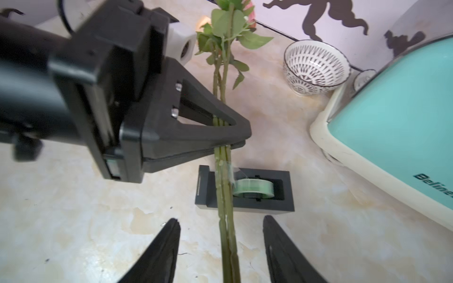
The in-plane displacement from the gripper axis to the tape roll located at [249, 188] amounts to 3.0 centimeters right and 3.8 centimeters down.
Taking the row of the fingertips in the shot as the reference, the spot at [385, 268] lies below it.
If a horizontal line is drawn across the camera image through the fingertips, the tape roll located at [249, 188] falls above it.
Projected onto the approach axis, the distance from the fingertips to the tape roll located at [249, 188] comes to 7.0 centimeters.
